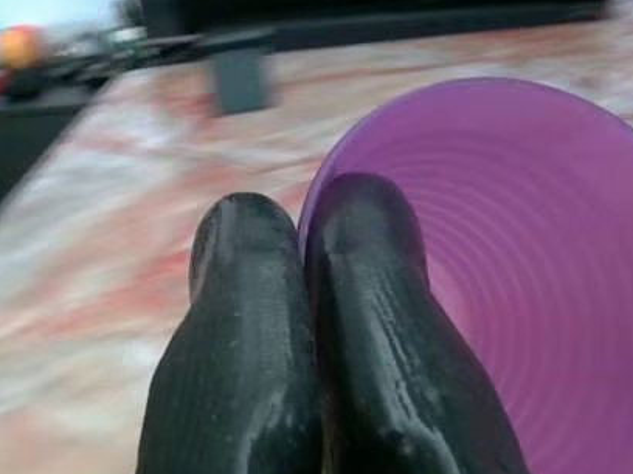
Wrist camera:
The distance from the camera to the point at <53, 281> is 39.5 cm.
The camera depth at the point at <306, 312> is 7.3 cm.
Seen from the camera, the point at <508, 143> lies at a depth of 12.5 cm.
Comparing the point at <618, 398> and the point at <357, 239>, the smaller distance from the camera belongs to the point at <357, 239>.
In the real scene, the point at <53, 281> and the point at <357, 239> are separated by 35.9 cm, point to point.
Of the point at <321, 250> and the point at <160, 172>, the camera is farther from the point at <160, 172>.
